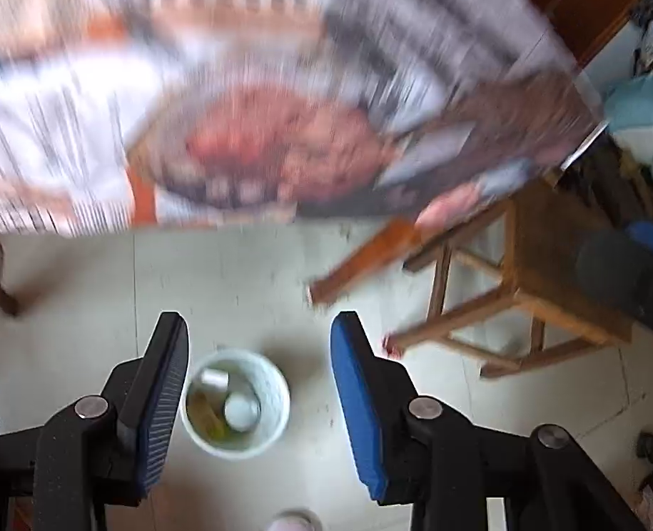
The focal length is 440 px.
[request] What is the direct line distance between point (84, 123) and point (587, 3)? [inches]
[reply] About 71.3 in
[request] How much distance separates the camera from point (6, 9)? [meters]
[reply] About 0.174 m
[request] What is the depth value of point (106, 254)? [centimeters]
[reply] About 82.2 cm
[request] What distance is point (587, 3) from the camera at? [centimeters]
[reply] About 125.5 cm
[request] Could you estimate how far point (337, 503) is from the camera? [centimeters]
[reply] About 84.1 cm
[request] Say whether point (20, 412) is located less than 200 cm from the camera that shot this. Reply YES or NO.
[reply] YES
